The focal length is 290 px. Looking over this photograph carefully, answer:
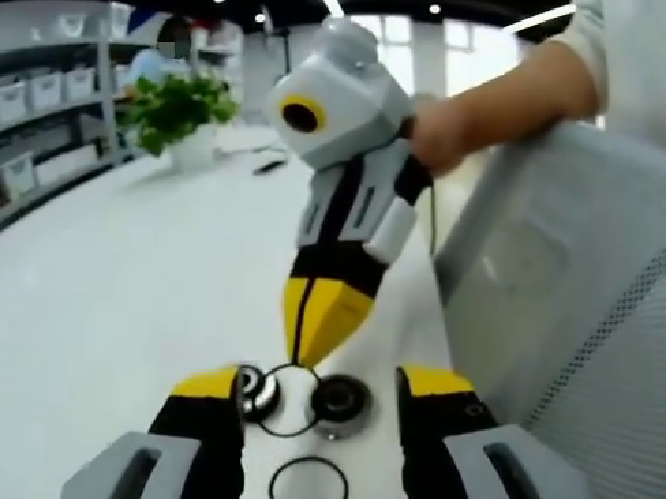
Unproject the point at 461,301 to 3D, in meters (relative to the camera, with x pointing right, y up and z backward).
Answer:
(0.134, -0.055, -0.279)

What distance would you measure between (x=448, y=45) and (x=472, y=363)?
5499 millimetres

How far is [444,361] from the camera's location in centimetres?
19.7

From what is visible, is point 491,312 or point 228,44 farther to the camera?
point 228,44

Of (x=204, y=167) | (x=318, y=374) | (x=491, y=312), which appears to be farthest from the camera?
(x=204, y=167)

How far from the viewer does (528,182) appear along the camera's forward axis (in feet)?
0.731

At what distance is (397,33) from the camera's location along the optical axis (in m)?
3.933

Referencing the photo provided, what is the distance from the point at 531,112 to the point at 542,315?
0.169 meters

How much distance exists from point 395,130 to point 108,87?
8.520ft

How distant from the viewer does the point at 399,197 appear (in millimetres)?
144

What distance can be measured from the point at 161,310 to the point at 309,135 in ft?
0.718

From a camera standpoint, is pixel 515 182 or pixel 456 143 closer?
pixel 456 143

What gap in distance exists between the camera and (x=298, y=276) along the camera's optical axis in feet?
0.549

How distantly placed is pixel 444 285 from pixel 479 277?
0.167 feet

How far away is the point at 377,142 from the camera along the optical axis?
15.9cm

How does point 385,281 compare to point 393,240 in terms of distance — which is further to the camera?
point 385,281

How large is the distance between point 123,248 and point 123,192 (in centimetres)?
39.3

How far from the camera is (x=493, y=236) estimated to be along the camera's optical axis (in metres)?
0.261

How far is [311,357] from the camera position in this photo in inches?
5.48

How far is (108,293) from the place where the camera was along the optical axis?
0.865 ft

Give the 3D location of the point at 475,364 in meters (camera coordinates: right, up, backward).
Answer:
(0.128, -0.103, -0.223)

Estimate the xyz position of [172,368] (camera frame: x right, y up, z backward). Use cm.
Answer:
(-12.4, -9.6, -18.9)

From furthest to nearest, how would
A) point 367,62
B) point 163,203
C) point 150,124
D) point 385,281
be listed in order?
point 150,124 > point 163,203 > point 385,281 > point 367,62
